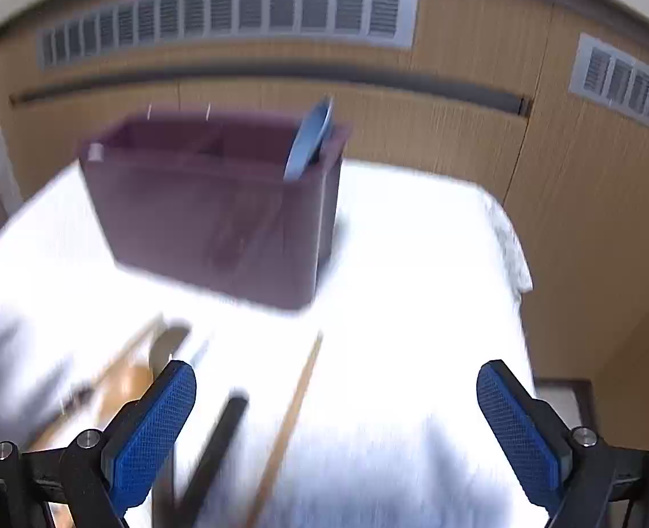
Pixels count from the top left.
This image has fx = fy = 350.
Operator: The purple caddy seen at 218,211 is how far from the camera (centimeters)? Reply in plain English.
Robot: The purple caddy seen at 218,211 is at a depth of 19.1 cm.
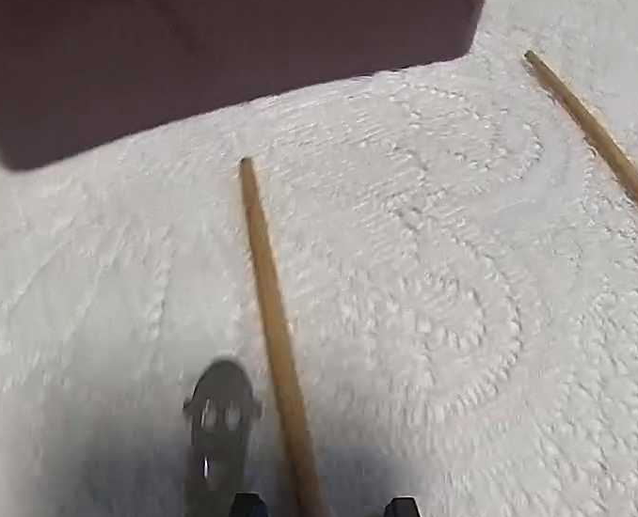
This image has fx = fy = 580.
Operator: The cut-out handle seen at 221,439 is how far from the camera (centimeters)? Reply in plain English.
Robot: The cut-out handle seen at 221,439 is at a depth of 12.8 cm.
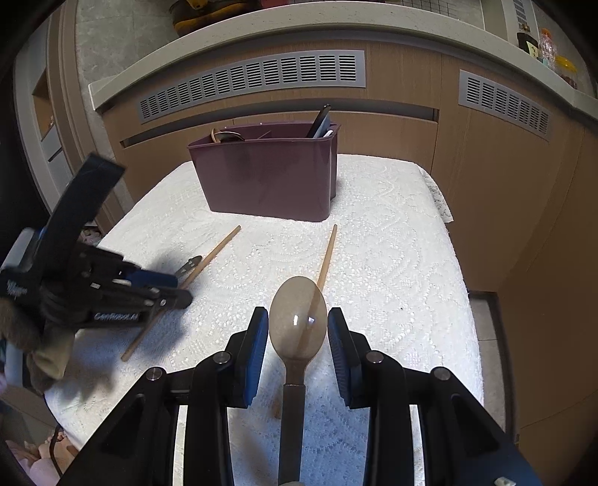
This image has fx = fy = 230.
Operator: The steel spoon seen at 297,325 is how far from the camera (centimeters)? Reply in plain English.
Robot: The steel spoon seen at 297,325 is at a depth of 13.1 cm.
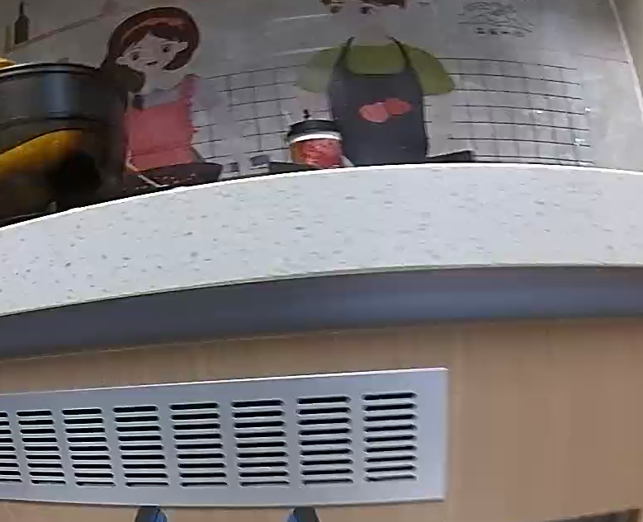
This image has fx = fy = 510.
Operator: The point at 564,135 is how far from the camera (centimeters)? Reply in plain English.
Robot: The point at 564,135 is at a depth of 83.8 cm.
